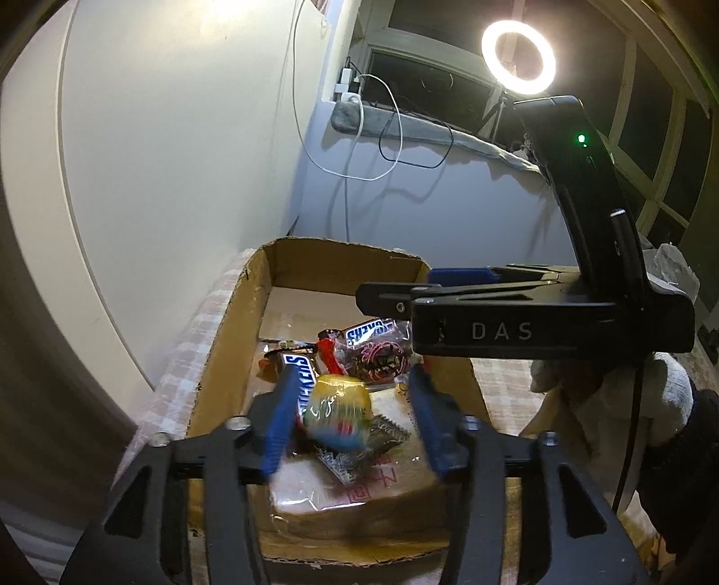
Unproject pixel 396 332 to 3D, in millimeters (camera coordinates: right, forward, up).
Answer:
(36, 232, -28)

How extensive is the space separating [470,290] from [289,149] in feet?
1.609

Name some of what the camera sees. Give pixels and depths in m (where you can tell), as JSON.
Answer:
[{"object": "cardboard box", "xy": [234, 324], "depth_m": 0.188}, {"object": "flat packets", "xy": [354, 490], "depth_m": 0.123}, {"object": "yellow pouch", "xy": [337, 416]}]

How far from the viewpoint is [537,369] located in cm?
11.8

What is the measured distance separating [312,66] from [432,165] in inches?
14.83

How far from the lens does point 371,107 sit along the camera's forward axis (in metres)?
0.538

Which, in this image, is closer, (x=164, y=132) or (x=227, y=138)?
(x=164, y=132)

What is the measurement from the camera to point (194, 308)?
25.8 cm

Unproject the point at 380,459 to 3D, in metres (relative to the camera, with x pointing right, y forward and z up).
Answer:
(0.015, 0.137, -0.090)

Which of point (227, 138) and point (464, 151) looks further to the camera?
point (464, 151)

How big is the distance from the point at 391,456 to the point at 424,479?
0.026m

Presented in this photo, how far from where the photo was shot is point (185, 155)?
17.5 cm

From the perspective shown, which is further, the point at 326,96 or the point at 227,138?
the point at 326,96

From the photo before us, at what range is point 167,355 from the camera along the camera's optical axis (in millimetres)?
211

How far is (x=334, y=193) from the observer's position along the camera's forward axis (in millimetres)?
694

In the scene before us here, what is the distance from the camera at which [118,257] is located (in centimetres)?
13.1

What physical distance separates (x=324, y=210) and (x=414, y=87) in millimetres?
960

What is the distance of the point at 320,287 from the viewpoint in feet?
0.986
